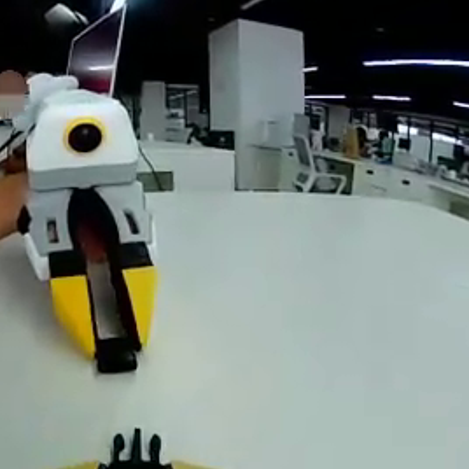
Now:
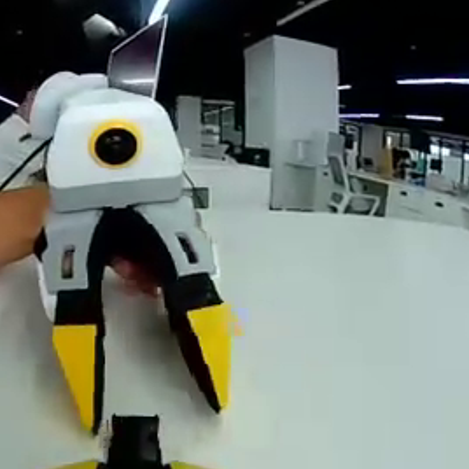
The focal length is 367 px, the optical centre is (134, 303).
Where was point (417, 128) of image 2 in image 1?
[384, 108]
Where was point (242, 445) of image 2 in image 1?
[194, 399]
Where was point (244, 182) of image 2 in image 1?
[209, 165]
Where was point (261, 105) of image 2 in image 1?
[226, 88]
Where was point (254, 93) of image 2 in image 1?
[219, 77]
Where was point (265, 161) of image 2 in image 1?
[230, 144]
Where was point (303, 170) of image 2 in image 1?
[268, 151]
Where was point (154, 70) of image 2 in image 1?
[114, 57]
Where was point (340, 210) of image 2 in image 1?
[305, 190]
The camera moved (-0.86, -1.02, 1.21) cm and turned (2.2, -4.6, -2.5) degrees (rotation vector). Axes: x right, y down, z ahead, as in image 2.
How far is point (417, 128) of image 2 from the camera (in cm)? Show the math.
Match in image 1: (384, 108)
Lens distortion: too large to triangulate
Depth by eye ≈ 366.6 cm
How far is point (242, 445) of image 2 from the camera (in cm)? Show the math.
Match in image 1: (194, 399)
Lens distortion: too large to triangulate
Depth by eye ≈ 14.5 cm
